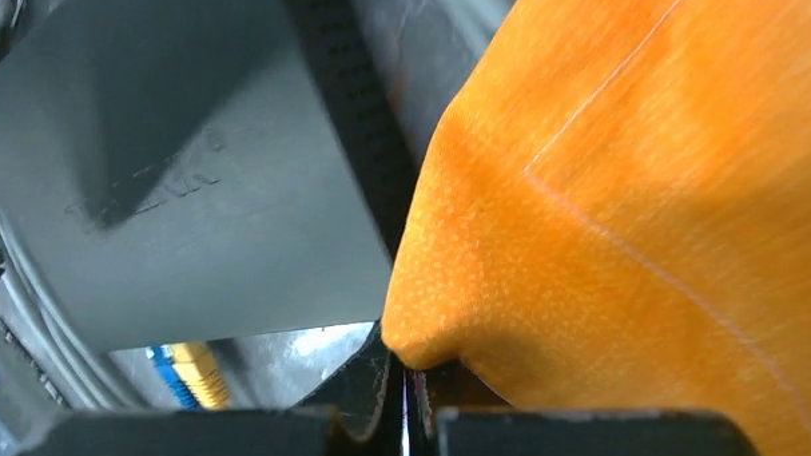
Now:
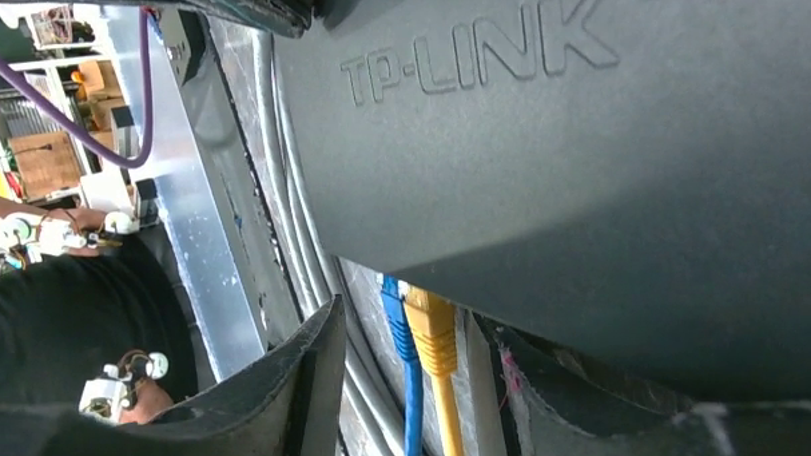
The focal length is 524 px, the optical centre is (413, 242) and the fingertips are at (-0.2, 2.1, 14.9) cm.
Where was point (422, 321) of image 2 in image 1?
[191, 371]
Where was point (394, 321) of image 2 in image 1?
[172, 383]
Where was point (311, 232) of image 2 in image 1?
[78, 347]
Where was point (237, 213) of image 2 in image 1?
out of view
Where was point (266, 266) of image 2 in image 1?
[42, 405]
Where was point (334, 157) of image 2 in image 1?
[81, 277]
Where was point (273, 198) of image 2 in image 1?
[30, 337]
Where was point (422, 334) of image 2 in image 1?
[195, 381]
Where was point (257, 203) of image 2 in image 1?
[12, 350]
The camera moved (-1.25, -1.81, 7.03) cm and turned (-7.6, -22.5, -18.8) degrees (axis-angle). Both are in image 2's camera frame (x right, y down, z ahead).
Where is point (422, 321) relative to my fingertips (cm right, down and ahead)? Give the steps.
Match in image 1: (191, 371)
Lens distortion: small
Corrected for the turn = (191, 371) rotated by (7.6, 22.5, 18.8) degrees = (392, 253)
Shift in y = 253 - 321 = -68 px
Pixels from centre = 253 - 242 = 11 px
Depth = (focal length · move down - pixels from centre · move ahead) / shift = (524 · (-1.81) - 11 · 7.03) / (-68) = (-948.44 - 77.33) / (-68) = -1025.77 / (-68) = 15.1 cm
Right of the camera = (x - centre x) · depth / focal length = (422 - 413) · 15.1 / 524 = 0.3 cm
Down from the camera = (y - centre y) · depth / focal length = (321 - 242) · 15.1 / 524 = 2.3 cm
From the fingertips = (right, down, depth) - fingertips = (0.3, 2.3, 15.1) - (-0.2, 2.1, 14.9) = (0.5, 0.2, 0.2) cm
Would closing now pinch that exact spot? yes
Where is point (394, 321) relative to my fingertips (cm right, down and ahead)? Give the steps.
Match in image 1: (172, 383)
Lens distortion: small
Corrected for the turn = (172, 383) rotated by (7.6, 22.5, 18.8) degrees = (375, 257)
Shift in y = 257 - 321 = -64 px
Pixels from centre = 257 - 242 = 15 px
Depth = (focal length · move down - pixels from centre · move ahead) / shift = (524 · (-1.81) - 15 · 7.03) / (-64) = (-948.44 - 105.45) / (-64) = -1053.89 / (-64) = 16.5 cm
Right of the camera = (x - centre x) · depth / focal length = (394 - 413) · 16.5 / 524 = -0.6 cm
Down from the camera = (y - centre y) · depth / focal length = (321 - 242) · 16.5 / 524 = 2.5 cm
From the fingertips = (right, down, depth) - fingertips = (-0.6, 2.5, 16.5) - (-0.2, 2.1, 14.9) = (-0.4, 0.4, 1.6) cm
Would closing now pinch that exact spot? maybe
